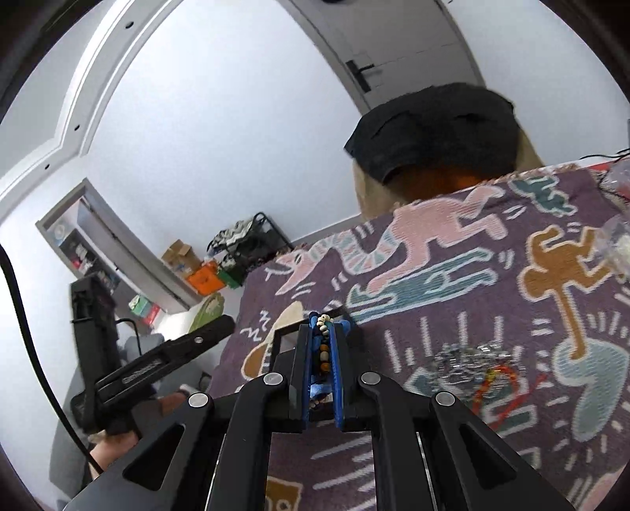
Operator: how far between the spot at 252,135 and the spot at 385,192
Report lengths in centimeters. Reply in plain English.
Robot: Somewhere around 131.9 cm.
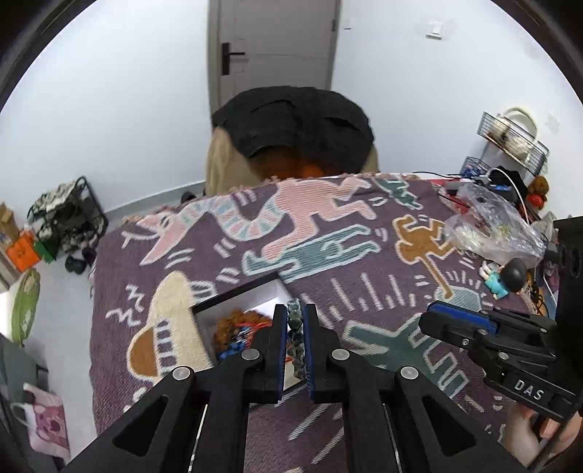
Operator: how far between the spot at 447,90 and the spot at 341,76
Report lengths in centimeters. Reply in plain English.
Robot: Somewhere around 86.4 cm.
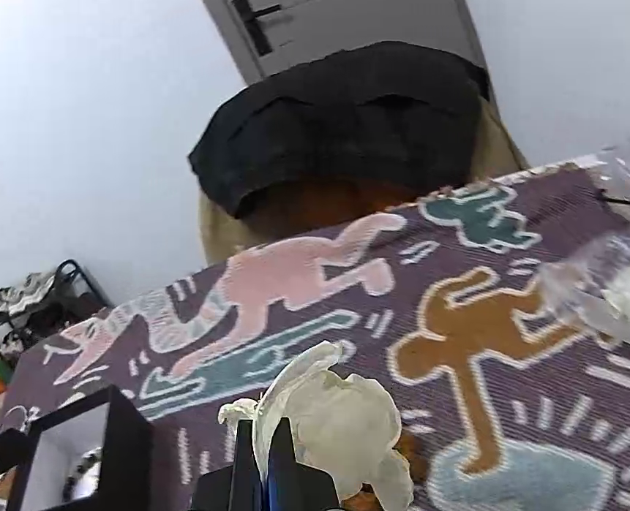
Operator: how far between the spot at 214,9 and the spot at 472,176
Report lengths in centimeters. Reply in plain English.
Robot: Somewhere around 123.6 cm.
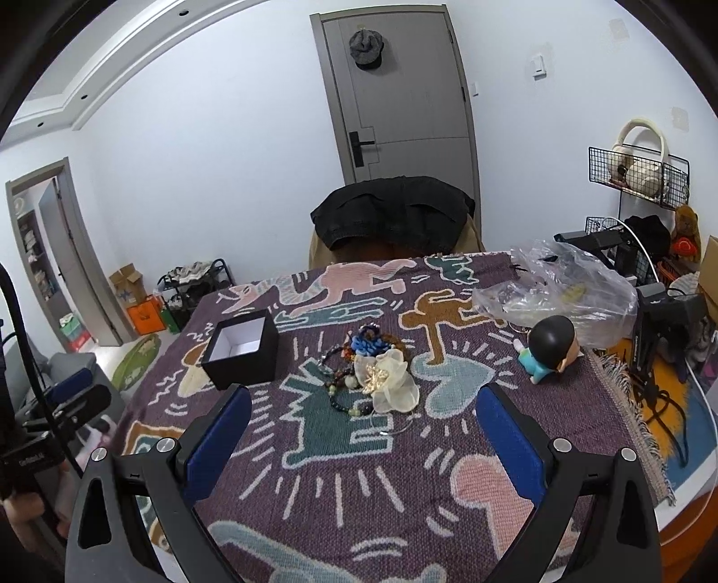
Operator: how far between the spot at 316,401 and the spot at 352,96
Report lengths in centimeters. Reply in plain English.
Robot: Somewhere around 172.4 cm.
